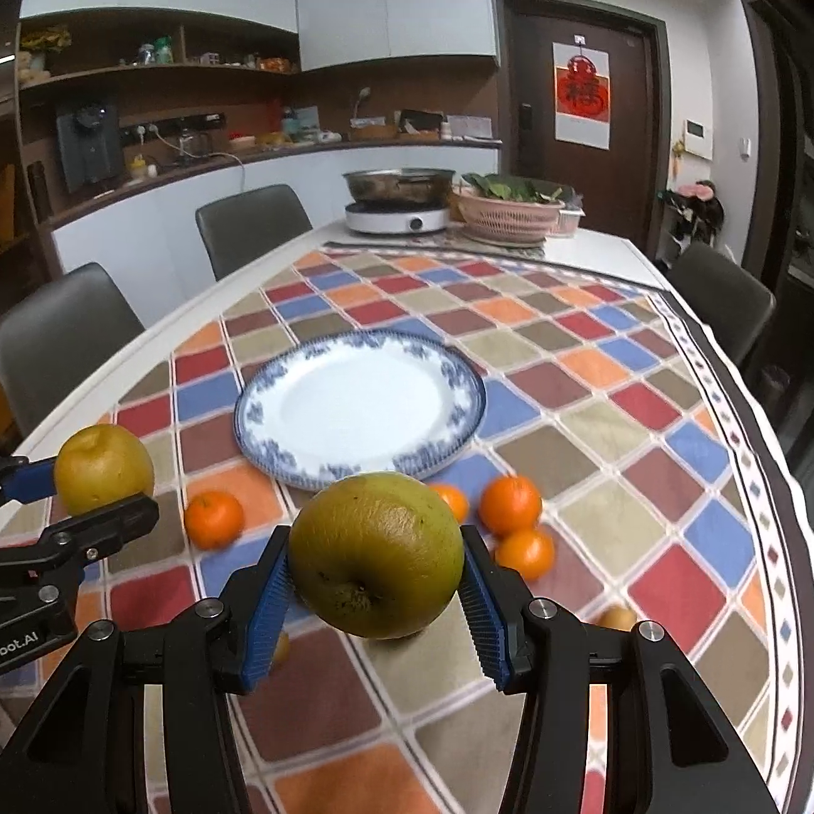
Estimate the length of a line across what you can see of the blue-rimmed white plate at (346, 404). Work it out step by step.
True span ~ 21.2 cm
Opposite edges: (234, 423), (484, 392)
Apparent span = sqrt((484 - 234)**2 + (423 - 392)**2) = 252 px
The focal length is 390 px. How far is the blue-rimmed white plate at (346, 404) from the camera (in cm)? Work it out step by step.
Distance from the camera = focal length * true span / apparent span = 390 * 21.2 / 252 = 32.8 cm
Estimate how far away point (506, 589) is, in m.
0.079
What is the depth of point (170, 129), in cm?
109.7
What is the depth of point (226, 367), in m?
0.404
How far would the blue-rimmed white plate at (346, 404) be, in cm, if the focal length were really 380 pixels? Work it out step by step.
Distance from the camera = focal length * true span / apparent span = 380 * 21.2 / 252 = 32.0 cm
